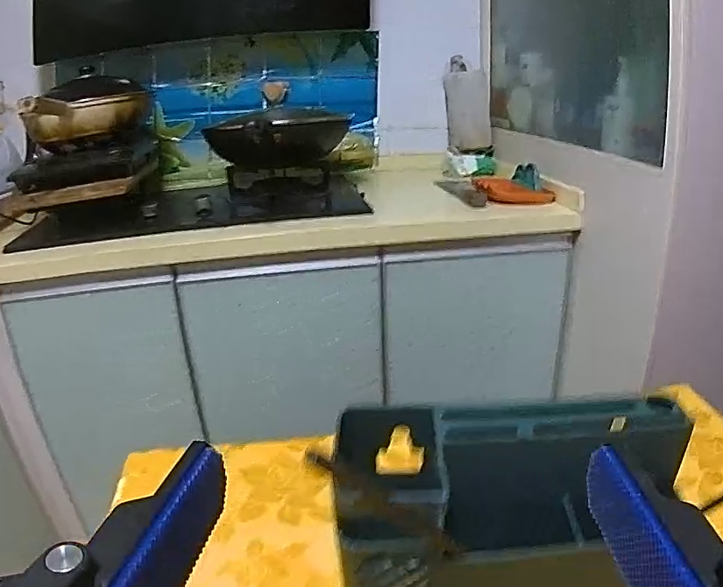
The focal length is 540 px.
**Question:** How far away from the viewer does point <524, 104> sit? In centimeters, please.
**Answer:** 120.0 cm, roughly.

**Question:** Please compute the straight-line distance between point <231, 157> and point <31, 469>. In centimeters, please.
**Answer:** Close to 81.0 cm.

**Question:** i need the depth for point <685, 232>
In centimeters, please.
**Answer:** It's 71.9 cm away.

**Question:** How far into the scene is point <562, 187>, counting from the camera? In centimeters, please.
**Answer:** About 102.1 cm.

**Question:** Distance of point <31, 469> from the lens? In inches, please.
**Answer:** I'd estimate 39.1 in.

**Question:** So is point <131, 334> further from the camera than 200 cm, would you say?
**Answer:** No.

